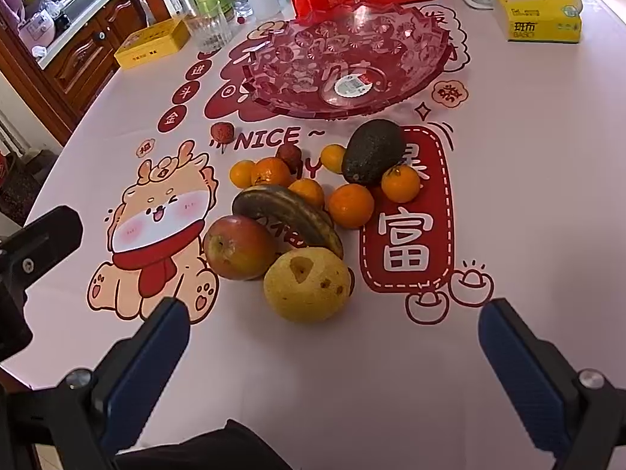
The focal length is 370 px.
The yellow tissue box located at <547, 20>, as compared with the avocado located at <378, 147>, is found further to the right in the image.
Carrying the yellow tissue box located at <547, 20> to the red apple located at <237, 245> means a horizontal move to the left in the frame.
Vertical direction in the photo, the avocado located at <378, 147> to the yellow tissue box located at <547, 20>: up.
